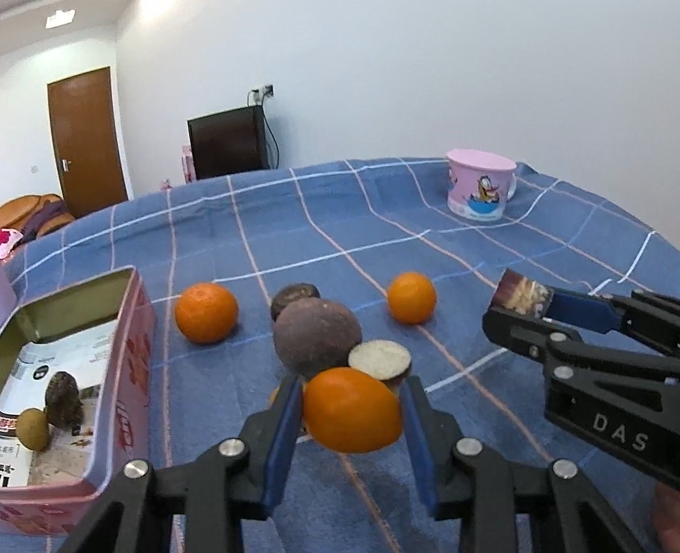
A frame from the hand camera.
**Which of the two, point (x=93, y=250) or point (x=286, y=60), is further from the camera?**
point (x=286, y=60)

**Is point (x=374, y=190) farther from the camera than point (x=230, y=131)?**
no

**please estimate depth for point (x=141, y=108)
(in feet) Digits only.**
8.5

**Can you tell how far point (x=423, y=292) is from the camera, in feet? Digits only.**
0.7

**Between point (x=93, y=250) and point (x=103, y=203), what's the distance, in feet? Digits only.**
13.4

**What is the depth value of point (x=103, y=203), in feet? Digits only.**
10.8

